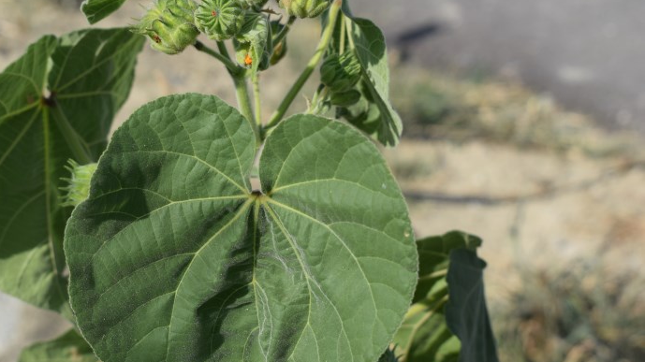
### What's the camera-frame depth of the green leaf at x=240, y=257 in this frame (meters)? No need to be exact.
0.36 meters

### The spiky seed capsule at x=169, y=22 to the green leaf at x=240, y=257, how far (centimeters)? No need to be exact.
7 centimeters

